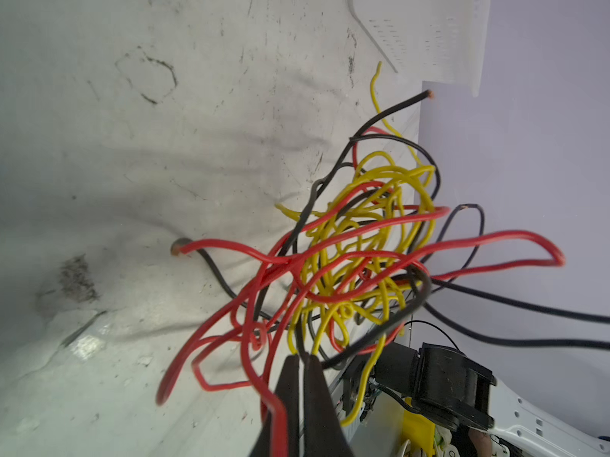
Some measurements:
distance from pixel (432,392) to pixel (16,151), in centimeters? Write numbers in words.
Forty-one centimetres.
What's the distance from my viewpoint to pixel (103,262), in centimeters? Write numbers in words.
Ten centimetres.
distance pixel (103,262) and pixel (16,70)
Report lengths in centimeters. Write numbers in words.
Seven centimetres.
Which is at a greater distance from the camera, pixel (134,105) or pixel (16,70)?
Pixel (134,105).
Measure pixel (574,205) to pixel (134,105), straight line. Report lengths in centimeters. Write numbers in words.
Sixty-nine centimetres.
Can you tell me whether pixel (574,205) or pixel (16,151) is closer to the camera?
Pixel (16,151).
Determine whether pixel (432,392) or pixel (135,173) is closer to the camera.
Pixel (135,173).
